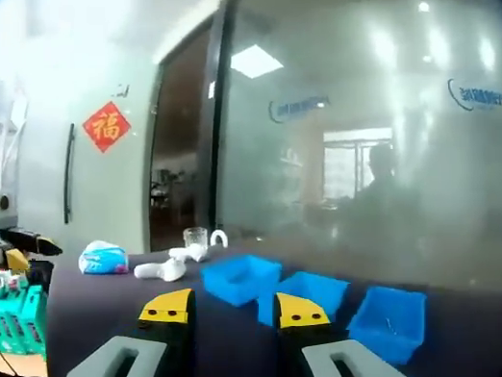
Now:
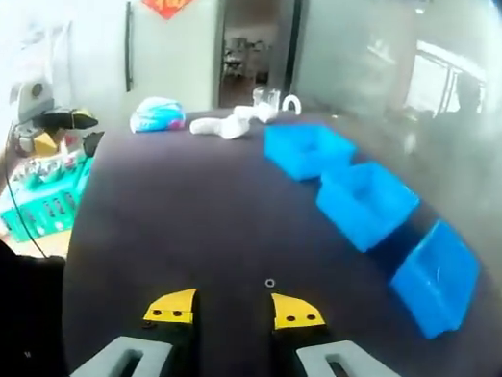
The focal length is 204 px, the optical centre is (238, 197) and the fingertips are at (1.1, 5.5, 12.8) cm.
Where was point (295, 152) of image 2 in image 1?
[231, 282]
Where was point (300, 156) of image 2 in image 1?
[236, 284]
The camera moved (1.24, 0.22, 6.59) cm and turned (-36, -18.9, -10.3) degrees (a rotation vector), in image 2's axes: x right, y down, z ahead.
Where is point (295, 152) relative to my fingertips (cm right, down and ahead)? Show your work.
Same point in image 1: (231, 282)
Lens distortion: small
Without the rotation = (231, 282) rotated by (36, 18.9, 10.3) degrees = (297, 152)
Parallax in x = 297 − 295 = 2 px, too small to triangulate
Depth by eye ≈ 32.4 cm
Right of the camera ≈ 9.4 cm
Down from the camera ≈ -7.5 cm
From the fingertips = (right, down, depth) − fingertips = (9.4, -7.5, 32.4) − (1.1, 5.5, 12.8) = (8.3, -13.0, 19.6) cm
Between the fingers? no
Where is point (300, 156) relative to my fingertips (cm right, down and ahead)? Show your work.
Same point in image 1: (236, 284)
Lens distortion: small
Without the rotation = (236, 284) rotated by (36, 18.9, 10.3) degrees = (302, 155)
Parallax in x = 302 − 300 = 2 px, too small to triangulate
Depth by eye ≈ 31.7 cm
Right of the camera ≈ 10.0 cm
Down from the camera ≈ -6.7 cm
From the fingertips = (right, down, depth) − fingertips = (10.0, -6.7, 31.7) − (1.1, 5.5, 12.8) = (8.9, -12.2, 18.9) cm
Between the fingers? no
